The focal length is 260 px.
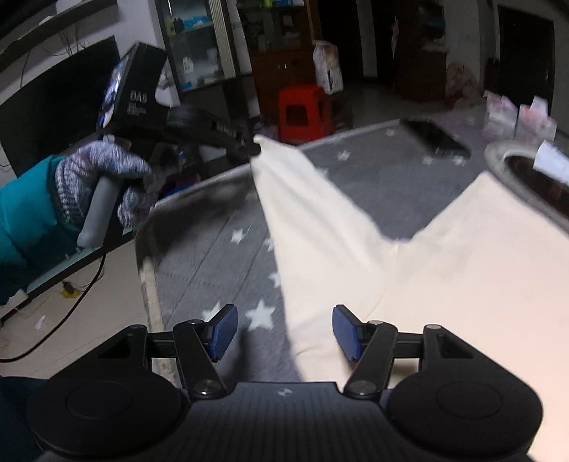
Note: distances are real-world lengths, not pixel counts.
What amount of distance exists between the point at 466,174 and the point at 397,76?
394.8 cm

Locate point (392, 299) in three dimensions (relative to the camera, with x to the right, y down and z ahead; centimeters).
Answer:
(7.5, 3.7, 17.0)

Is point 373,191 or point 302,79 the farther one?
point 302,79

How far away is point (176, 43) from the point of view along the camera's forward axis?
1112 mm

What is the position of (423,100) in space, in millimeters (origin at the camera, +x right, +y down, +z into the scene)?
(2000, -2106, 2998)

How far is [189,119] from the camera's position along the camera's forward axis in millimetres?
188

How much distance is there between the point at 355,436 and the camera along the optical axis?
39mm

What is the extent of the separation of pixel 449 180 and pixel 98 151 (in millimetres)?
382

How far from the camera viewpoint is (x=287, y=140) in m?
1.969

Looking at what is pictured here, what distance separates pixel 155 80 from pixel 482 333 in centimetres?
30.9

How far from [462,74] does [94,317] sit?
4.853 m

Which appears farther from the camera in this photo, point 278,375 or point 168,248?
point 168,248

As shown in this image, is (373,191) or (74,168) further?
(373,191)

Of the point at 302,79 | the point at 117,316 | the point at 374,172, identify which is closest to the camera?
the point at 374,172

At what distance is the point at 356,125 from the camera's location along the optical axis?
2397 millimetres

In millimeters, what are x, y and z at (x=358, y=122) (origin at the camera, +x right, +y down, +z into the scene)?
(768, -1273, 2443)

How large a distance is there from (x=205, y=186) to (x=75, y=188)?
19.7 centimetres

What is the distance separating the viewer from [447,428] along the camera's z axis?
0.117ft

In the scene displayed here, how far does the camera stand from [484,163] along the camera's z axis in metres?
0.316

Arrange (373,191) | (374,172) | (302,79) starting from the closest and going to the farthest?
(373,191)
(374,172)
(302,79)

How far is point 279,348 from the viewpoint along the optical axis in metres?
0.167

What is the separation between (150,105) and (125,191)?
2.82 inches

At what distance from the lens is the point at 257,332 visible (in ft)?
0.585
